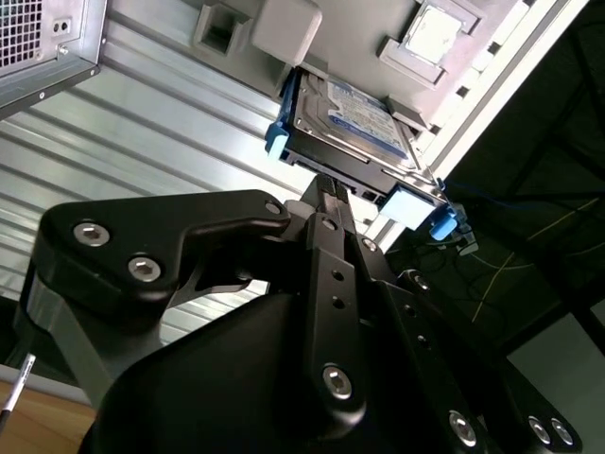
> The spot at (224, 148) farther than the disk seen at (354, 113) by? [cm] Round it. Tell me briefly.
Around 11 centimetres, I think.
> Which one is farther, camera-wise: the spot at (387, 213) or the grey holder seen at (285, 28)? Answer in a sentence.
My answer is the spot at (387, 213).
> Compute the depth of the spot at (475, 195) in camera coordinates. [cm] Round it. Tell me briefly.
Around 131 centimetres.
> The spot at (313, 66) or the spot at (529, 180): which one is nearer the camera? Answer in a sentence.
I'd say the spot at (313, 66).
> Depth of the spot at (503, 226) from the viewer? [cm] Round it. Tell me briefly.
Somewhere near 138 centimetres.
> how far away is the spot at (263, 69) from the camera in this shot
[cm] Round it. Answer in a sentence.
The depth is 32 centimetres.
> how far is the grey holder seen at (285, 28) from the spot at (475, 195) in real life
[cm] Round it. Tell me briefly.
Estimated: 129 centimetres.
